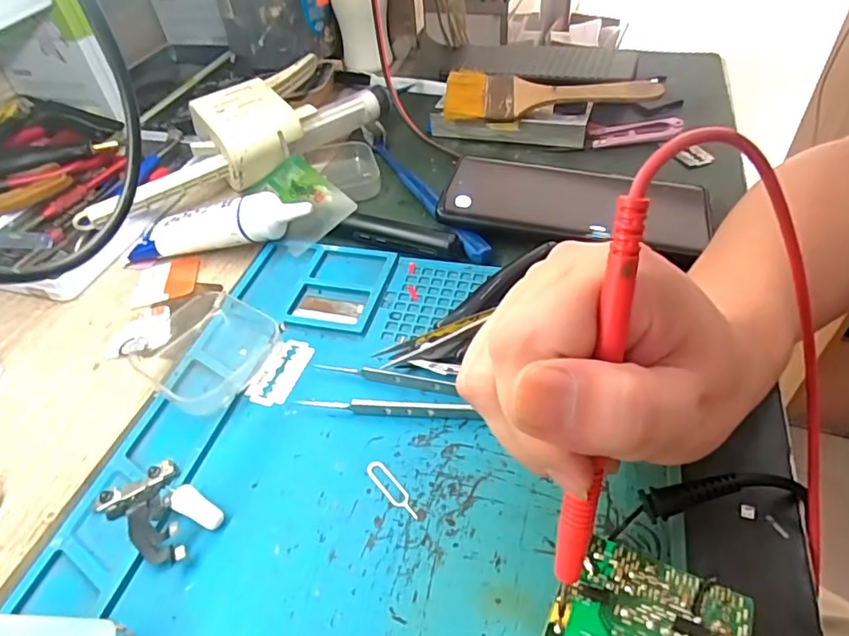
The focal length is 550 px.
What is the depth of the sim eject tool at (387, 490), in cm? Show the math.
Opposite edges: (369, 462), (417, 519)
Real span parallel to the image plane ≈ 3.2 cm
Span in the image = sqrt((417 - 369)^2 + (519 - 462)^2) = 75 px
Distance from the camera = focal length * real span / span in the image = 550 * 3.2 / 75 = 23.5 cm
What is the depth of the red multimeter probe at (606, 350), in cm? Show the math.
Opposite edges: (636, 198), (565, 583)
Real span parallel to the image plane ≈ 10.7 cm
Span in the image = sqrt((636 - 565)^2 + (583 - 198)^2) = 391 px
Distance from the camera = focal length * real span / span in the image = 550 * 10.7 / 391 = 15.1 cm
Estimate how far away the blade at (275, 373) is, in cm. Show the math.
Opposite edges: (298, 340), (259, 405)
Real span parallel to the image plane ≈ 3.9 cm
Span in the image = sqrt((298 - 259)^2 + (405 - 340)^2) = 76 px
Distance from the camera = focal length * real span / span in the image = 550 * 3.9 / 76 = 28.2 cm
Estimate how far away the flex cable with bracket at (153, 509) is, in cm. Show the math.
Opposite edges: (108, 489), (181, 561)
Real span parallel to the image plane ≈ 4.4 cm
Span in the image = sqrt((181 - 108)^2 + (561 - 489)^2) = 103 px
Distance from the camera = focal length * real span / span in the image = 550 * 4.4 / 103 = 23.5 cm
